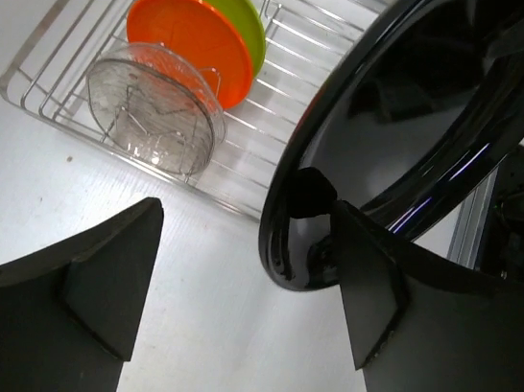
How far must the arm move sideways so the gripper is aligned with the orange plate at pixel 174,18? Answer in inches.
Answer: 3.2 in to the left
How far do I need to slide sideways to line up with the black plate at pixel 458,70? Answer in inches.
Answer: 3.2 in to the right
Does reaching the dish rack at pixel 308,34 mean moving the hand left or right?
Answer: right
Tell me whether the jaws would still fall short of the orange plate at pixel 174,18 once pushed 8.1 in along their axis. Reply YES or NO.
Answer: YES
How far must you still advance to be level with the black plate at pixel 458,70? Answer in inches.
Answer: about 1.5 in
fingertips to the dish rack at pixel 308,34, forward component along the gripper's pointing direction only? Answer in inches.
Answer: about 15.8 in
